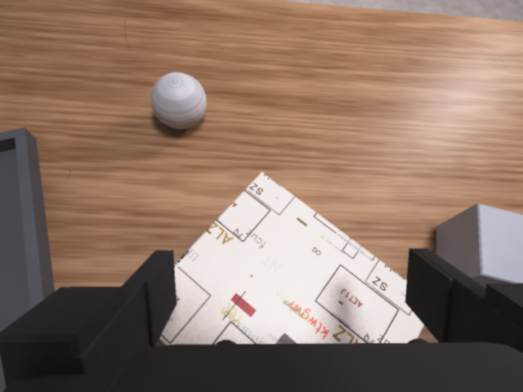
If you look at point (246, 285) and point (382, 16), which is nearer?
point (246, 285)

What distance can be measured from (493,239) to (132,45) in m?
0.309

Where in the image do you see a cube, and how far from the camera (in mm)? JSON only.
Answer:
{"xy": [484, 244], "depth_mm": 185}

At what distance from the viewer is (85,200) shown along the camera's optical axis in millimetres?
221

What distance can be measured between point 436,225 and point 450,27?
0.739ft

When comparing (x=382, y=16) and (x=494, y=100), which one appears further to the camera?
(x=382, y=16)

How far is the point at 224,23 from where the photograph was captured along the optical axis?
0.304 meters

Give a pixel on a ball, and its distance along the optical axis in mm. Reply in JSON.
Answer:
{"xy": [178, 100], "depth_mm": 219}

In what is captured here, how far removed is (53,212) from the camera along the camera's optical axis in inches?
8.49

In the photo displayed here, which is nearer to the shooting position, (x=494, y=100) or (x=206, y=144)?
(x=206, y=144)

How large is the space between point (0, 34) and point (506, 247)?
40.9 cm

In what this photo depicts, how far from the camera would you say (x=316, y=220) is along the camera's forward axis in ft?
0.638

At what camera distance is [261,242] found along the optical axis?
186 mm

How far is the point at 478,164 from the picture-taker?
262 millimetres

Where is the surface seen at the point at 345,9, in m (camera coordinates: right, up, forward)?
(0.086, 0.190, 0.328)

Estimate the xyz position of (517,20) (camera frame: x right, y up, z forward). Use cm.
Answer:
(146.1, 100.4, 184.0)

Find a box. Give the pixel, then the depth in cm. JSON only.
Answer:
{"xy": [284, 280], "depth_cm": 17.8}

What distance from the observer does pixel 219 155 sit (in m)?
0.245

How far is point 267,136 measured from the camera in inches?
10.08

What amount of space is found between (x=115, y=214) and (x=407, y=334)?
0.194 m
